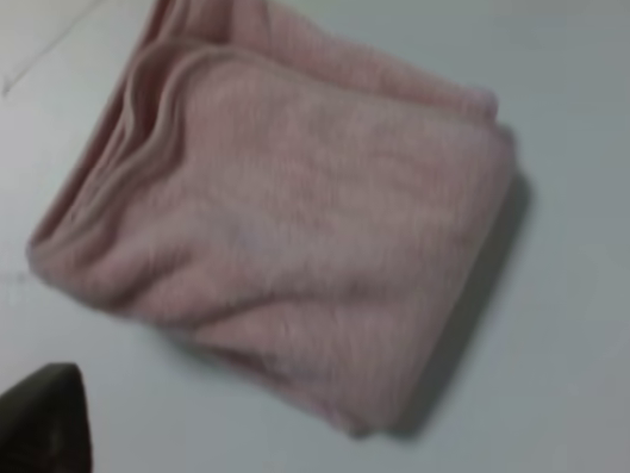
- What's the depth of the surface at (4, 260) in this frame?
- About 38.2 centimetres.
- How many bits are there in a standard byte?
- Eight bits
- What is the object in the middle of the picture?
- It is a folded pink cloth that looks like a towel.
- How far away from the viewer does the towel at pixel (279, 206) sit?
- About 33.4 centimetres.
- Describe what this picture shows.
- A folded pink cloth lies on a pale, plain surface, with part of a dark object showing at the lower left edge.
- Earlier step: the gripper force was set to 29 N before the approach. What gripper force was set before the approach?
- The gripper force was set to 29 N.
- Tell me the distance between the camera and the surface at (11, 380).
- About 37.0 centimetres.
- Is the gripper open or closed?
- Can't tell from this view.
